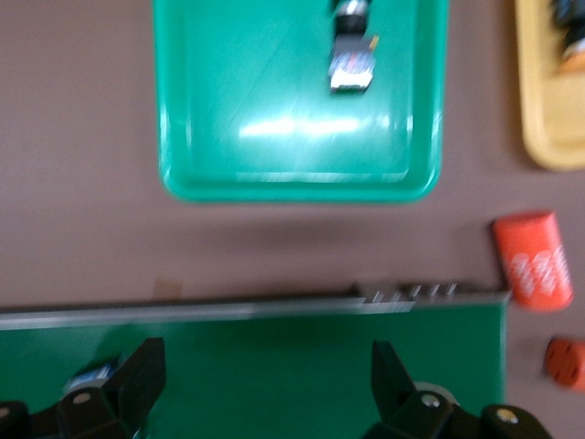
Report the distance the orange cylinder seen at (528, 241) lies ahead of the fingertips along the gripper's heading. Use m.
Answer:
0.144 meters in the pointing direction.
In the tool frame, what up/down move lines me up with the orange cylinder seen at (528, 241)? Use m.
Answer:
It's 0.025 meters up.
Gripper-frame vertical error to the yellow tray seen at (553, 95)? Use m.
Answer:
Move the gripper 0.155 meters up.
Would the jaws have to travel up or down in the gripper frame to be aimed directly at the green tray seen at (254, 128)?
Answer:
Move the gripper up.
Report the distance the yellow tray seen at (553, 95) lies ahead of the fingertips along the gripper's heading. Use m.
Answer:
0.171 meters in the pointing direction.
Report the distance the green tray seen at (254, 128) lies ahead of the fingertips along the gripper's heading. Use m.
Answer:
0.188 meters in the pointing direction.
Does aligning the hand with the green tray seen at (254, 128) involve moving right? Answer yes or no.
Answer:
no
